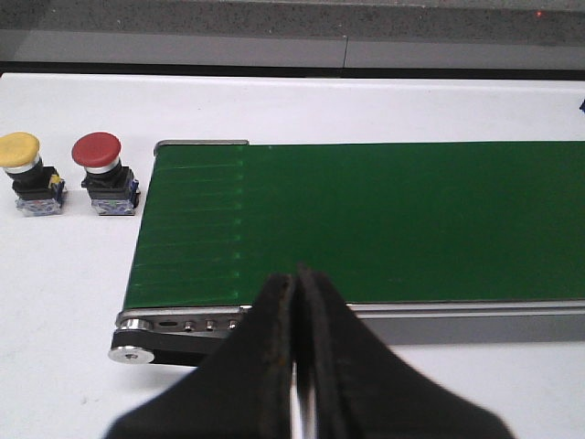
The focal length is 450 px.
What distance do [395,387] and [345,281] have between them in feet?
0.791

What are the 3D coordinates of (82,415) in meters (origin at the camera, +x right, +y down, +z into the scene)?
(-0.145, 0.149, 0.311)

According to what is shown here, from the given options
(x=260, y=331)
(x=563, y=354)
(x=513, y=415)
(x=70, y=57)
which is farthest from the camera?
(x=70, y=57)

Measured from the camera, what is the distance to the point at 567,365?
34.0 centimetres

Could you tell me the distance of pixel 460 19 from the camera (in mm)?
498

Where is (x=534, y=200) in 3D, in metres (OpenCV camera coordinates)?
(0.188, 0.001, 0.352)

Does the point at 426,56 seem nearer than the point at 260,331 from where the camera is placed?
No

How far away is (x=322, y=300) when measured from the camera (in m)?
0.096

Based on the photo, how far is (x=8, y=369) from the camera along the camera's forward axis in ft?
1.077

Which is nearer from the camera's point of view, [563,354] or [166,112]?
[563,354]

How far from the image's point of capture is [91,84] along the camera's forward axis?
0.535m

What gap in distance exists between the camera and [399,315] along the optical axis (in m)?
0.303

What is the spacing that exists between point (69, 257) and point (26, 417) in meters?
0.128

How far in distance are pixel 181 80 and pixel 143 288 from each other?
0.324 meters

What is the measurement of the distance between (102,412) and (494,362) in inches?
11.24

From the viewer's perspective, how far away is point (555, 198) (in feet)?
1.162

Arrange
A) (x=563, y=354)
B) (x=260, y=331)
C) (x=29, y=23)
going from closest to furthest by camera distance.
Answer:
(x=260, y=331) < (x=563, y=354) < (x=29, y=23)

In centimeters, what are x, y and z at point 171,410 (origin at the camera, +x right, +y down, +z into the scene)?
(-1.6, 2.8, 5.9)

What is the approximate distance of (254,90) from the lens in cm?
53.9

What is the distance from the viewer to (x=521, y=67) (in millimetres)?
562

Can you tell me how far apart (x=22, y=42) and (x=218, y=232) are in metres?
0.386

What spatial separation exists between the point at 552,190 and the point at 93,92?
0.483m

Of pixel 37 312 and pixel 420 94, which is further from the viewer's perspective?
pixel 420 94
